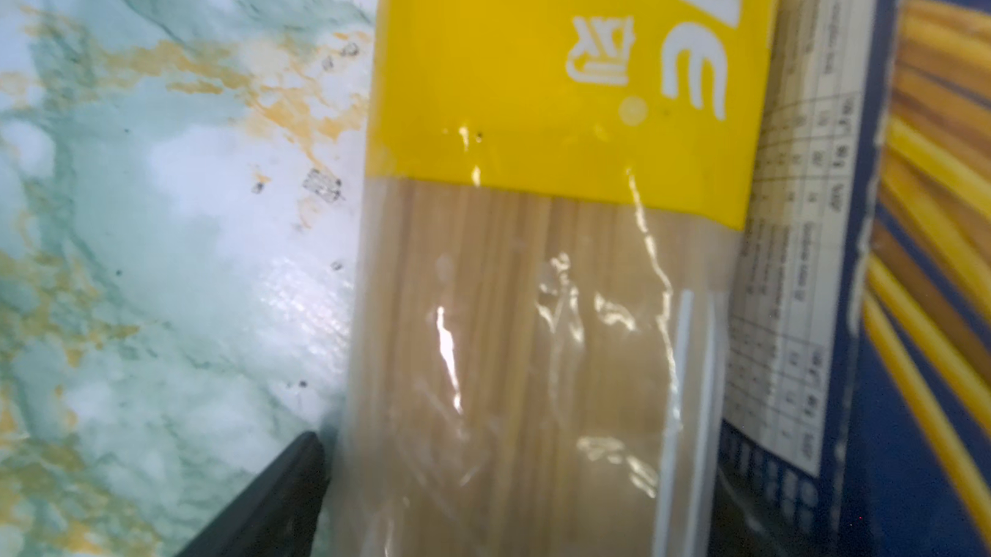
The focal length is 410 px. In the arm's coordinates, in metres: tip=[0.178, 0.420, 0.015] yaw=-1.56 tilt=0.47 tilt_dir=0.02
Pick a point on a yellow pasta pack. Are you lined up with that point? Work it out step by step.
Yellow pasta pack: at (572, 59)
Going straight down, the gripper lands at: (488, 452)
Offset right in the image ≈ 0.013 m
Offset up in the image ≈ 0.074 m
Image right, in the arm's axes = (cos(yaw), sin(yaw)) = (cos(-1.56), sin(-1.56)) = (0.011, -1.000)
Image up, in the arm's axes = (-sin(yaw), cos(yaw)) = (1.000, 0.011)
Move = offset right × image right + offset up × image up = 0.013 × (0.011, -1.000) + 0.074 × (1.000, 0.011) = (0.074, -0.012) m
New position = tip + move = (0.178, 0.420) + (0.074, -0.012) = (0.252, 0.408) m
Distance to move = √(0.074² + (-0.012)²) = 0.075 m
Lined up (within 0.02 m)? 0.075 ≥ 0.02, so no
